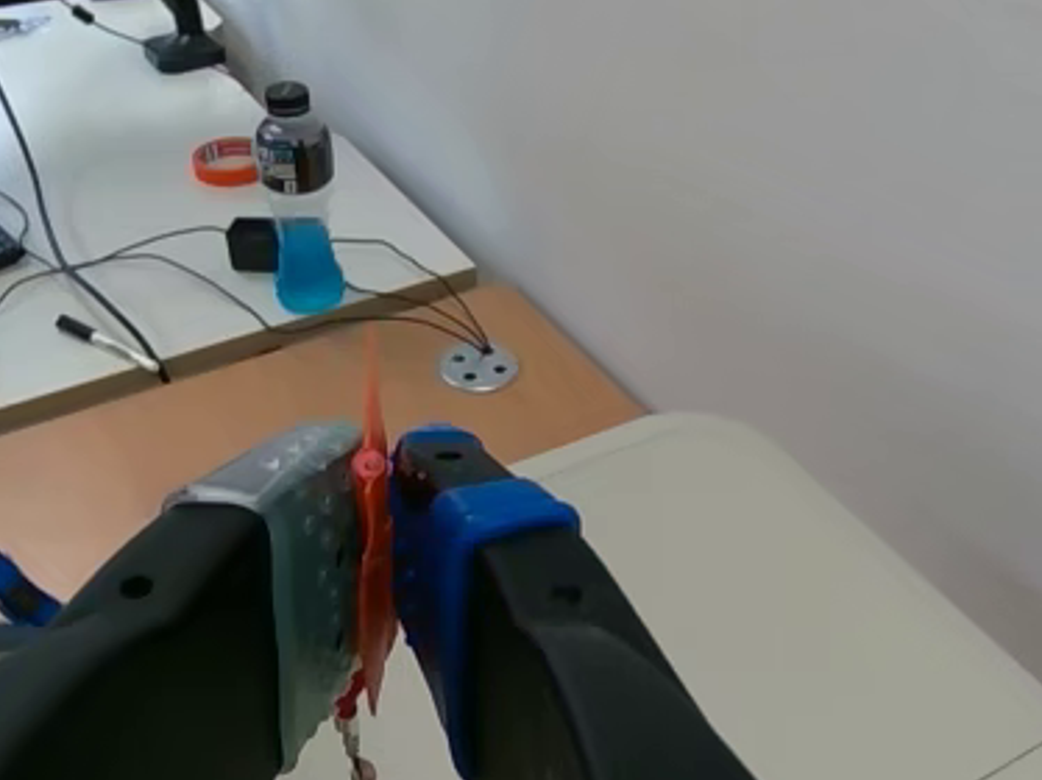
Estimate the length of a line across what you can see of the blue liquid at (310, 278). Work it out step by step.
Real size ≈ 9.4 cm
Endpoints: (310, 218), (310, 313)
Size in pixels = 313 - 218 = 95 px
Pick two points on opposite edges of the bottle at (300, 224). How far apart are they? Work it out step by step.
Real size ≈ 22.9 cm
Endpoints: (289, 81), (308, 312)
Size in pixels = sqrt((308 - 289)^2 + (312 - 81)^2) = 232 px
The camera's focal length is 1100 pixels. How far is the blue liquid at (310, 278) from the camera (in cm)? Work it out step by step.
Depth = focal length * real size / size in pixels = 1100 * 9.4 / 95 = 108.8 cm
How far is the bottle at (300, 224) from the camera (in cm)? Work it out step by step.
Depth = focal length * real size / size in pixels = 1100 * 22.9 / 232 = 108.6 cm
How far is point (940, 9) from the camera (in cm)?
59.2
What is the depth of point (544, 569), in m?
0.096
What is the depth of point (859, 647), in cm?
52.0
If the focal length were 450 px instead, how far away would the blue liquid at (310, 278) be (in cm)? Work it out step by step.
Depth = focal length * real size / size in pixels = 450 * 9.4 / 95 = 44.5 cm
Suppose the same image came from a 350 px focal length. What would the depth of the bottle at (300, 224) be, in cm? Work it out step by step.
Depth = focal length * real size / size in pixels = 350 * 22.9 / 232 = 34.5 cm
